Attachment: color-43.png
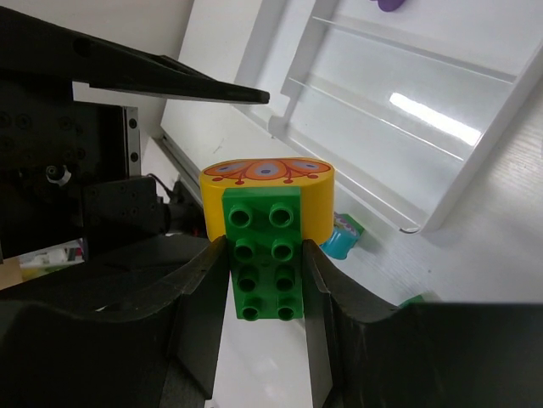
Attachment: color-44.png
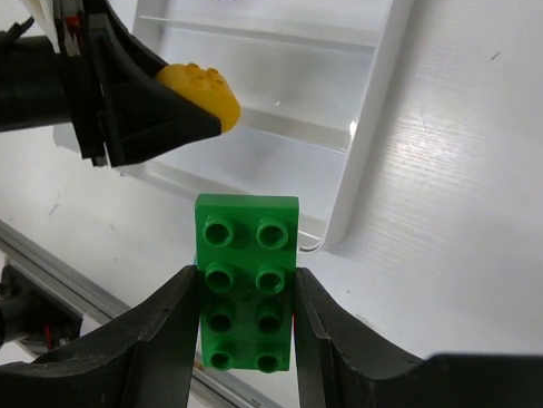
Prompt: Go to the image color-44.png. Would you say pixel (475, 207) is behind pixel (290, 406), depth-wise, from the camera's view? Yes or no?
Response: no

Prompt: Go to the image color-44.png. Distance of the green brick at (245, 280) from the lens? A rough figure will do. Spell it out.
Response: one hundred thirty-eight millimetres

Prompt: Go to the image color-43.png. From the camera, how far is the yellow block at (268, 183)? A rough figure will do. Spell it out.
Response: one hundred forty-two millimetres

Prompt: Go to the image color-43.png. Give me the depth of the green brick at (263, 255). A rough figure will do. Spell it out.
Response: one hundred forty millimetres

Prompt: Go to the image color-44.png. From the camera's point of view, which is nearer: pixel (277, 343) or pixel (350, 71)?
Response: pixel (277, 343)

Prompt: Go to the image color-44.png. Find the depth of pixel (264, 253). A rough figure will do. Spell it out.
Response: one hundred thirty-five millimetres

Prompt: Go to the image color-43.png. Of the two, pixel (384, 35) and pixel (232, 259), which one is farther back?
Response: pixel (384, 35)

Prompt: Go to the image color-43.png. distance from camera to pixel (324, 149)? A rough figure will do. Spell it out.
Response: four hundred forty-nine millimetres

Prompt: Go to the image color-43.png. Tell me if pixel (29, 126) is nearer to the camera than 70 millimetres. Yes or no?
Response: no

